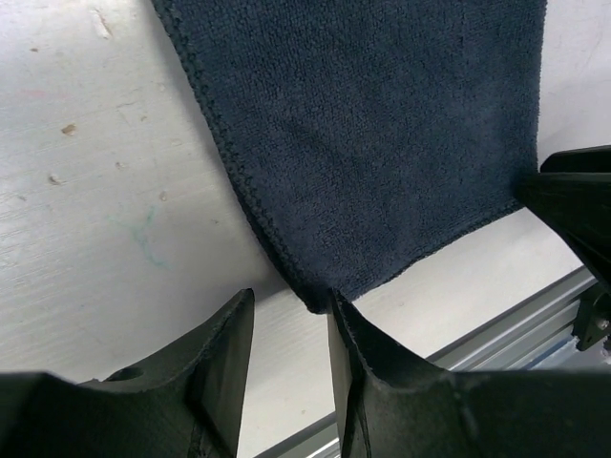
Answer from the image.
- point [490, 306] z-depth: 0.244 metres
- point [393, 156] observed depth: 0.147 metres
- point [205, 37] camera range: 0.101 metres
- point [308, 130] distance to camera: 0.126 metres
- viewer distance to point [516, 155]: 0.176 metres
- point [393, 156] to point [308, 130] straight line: 0.040 metres
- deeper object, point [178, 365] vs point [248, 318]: Point [248, 318]
